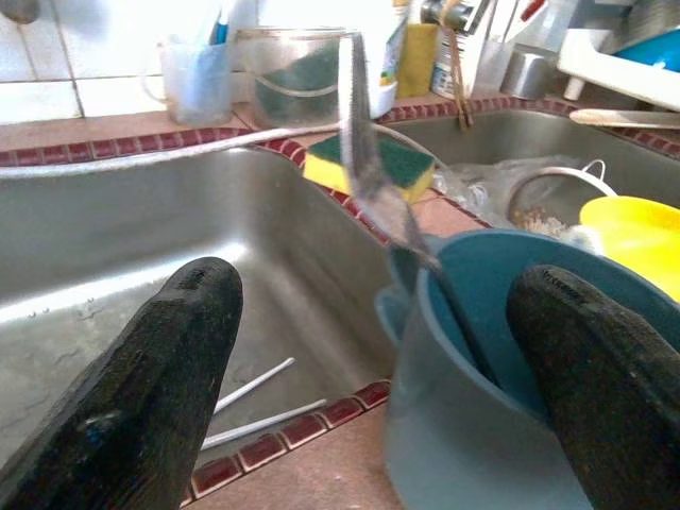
Query: What distance is point [611, 61] from the camera at? Give it in inches. A rough figure will do.
Result: Close to 24 in.
Query: What distance is point [52, 367] from the camera at? Give it in inches. A rough figure will do.
Result: Close to 15 in.
Query: What distance is point [120, 303] from the camera at? Give it in inches. A rough figure will do.
Result: Close to 17 in.
Query: What distance is point [281, 333] from the camera at? Give it in inches. A rough figure will do.
Result: Close to 17 in.
Query: What distance is point [77, 307] from the camera at? Give it in inches. A rough figure will do.
Result: Close to 17 in.
